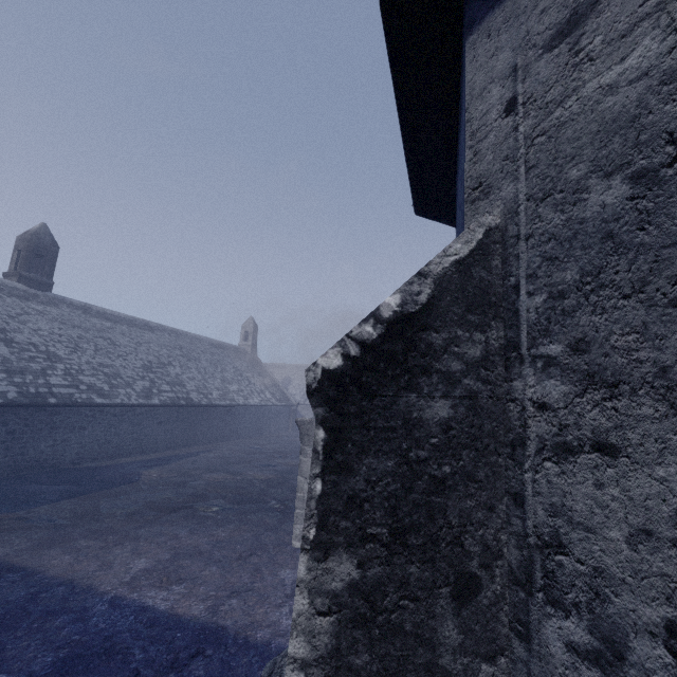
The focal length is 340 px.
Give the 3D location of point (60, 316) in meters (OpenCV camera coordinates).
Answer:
(-16.46, -1.29, 20.06)

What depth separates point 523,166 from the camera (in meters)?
2.01

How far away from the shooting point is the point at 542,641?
1.56 m

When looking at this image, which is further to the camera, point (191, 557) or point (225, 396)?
point (225, 396)

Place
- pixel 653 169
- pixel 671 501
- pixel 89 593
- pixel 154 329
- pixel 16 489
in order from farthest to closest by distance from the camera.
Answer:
1. pixel 154 329
2. pixel 16 489
3. pixel 89 593
4. pixel 653 169
5. pixel 671 501

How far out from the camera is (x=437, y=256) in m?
2.03

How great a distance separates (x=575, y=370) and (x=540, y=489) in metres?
0.61

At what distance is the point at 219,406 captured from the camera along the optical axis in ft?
85.4

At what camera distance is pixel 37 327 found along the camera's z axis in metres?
17.8

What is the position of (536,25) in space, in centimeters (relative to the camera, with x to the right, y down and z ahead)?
(121, -191, 207)

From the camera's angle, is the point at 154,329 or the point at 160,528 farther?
the point at 154,329

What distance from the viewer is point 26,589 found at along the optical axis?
6387 mm

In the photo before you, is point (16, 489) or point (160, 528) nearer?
point (160, 528)

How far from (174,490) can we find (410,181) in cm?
1379

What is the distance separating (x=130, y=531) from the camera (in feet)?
30.2

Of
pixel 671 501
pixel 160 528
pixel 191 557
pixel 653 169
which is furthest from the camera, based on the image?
pixel 160 528

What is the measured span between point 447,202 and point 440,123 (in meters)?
1.73

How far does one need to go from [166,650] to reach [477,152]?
7.54 meters

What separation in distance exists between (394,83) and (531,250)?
2.76 m

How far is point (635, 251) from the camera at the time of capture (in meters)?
1.48

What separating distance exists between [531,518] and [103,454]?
20.8 meters

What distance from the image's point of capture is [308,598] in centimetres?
171

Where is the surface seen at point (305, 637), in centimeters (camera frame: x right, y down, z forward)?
(-17, 149, 168)
